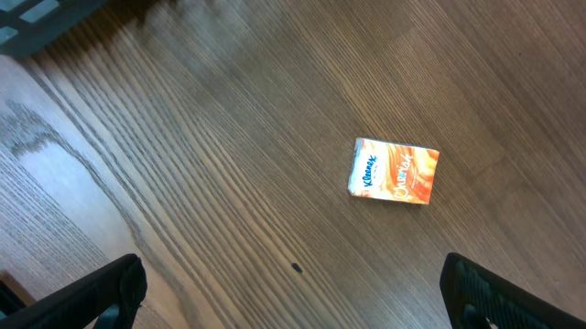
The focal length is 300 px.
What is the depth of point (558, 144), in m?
0.313
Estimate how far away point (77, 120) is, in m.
0.267
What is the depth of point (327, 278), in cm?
29.6
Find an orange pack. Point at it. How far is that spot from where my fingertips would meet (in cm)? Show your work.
Where the fingertips would meet: pixel (291, 270), depth ≈ 9.5 cm
Orange pack: pixel (394, 167), depth ≈ 26.6 cm
Forward = object depth − fingertip depth = 26.6 − 9.5 = 17.1 cm
Right of the fingertips ≈ 9.0 cm
Down from the fingertips ≈ -3.2 cm
Straight-line distance = √(forward² + right² + down²) = √(17.1² + 9.0² + (-3.2)²) = 19.6 cm
